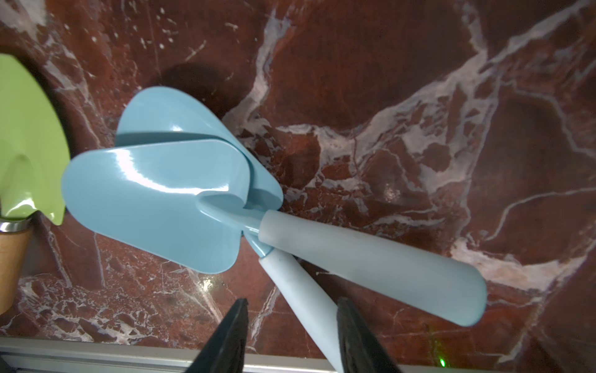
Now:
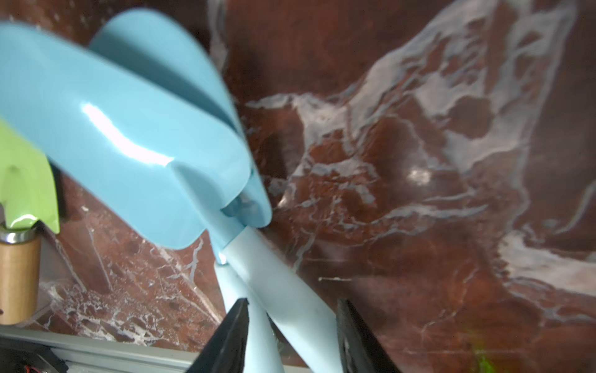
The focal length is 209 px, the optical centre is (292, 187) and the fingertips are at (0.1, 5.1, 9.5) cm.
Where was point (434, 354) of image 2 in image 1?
[402, 336]
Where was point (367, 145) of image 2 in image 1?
[366, 168]
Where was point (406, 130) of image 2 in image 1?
[394, 161]
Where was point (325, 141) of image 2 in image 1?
[335, 163]
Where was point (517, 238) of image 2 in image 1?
[462, 243]
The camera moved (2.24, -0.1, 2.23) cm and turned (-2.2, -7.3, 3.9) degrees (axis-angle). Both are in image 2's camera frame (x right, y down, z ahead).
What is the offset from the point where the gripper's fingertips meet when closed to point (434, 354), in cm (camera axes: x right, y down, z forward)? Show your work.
In image 1: (402, 336)
Lens distortion: small
Without the rotation = (402, 336) rotated by (2.2, 7.3, -3.9) degrees = (446, 327)
Shift in y = 327 - 354 = -27 px
Pixels from centre = 327 - 187 = 140 px
Depth = (focal length · move down - pixels from centre · move ahead) / shift = (209 · (-0.1) - 140 · 2.23) / (-27) = (-20.9 - 312.2) / (-27) = -333.1 / (-27) = 12.3 cm
Right of the camera ≈ 8.4 cm
Down from the camera ≈ 9.2 cm
From the fingertips = (right, down, depth) - fingertips = (8.4, 9.2, 12.3) - (0.1, 5.1, 9.5) = (8.3, 4.1, 2.8) cm
Between the fingers? no
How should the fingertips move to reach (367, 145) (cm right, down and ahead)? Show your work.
In image 1: (366, 168)
Lens distortion: small
Without the rotation = (366, 168) rotated by (2.2, 7.3, -3.9) degrees = (396, 152)
Shift in x = 396 - 367 = 29 px
Pixels from centre = 396 - 292 = 104 px
Depth = (focal length · move right - pixels from centre · move ahead) / shift = (209 · 2.24 - 104 · 2.23) / 29 = (468.16 - 231.92) / 29 = 236.24 / 29 = 8.1 cm
Right of the camera = (x - centre x) · depth / focal length = (367 - 292) · 8.1 / 209 = 2.9 cm
Down from the camera = (y - centre y) · depth / focal length = (145 - 187) · 8.1 / 209 = -1.6 cm
From the fingertips = (right, down, depth) - fingertips = (2.9, -1.6, 8.1) - (0.1, 5.1, 9.5) = (2.8, -6.7, -1.4) cm
Between the fingers? no
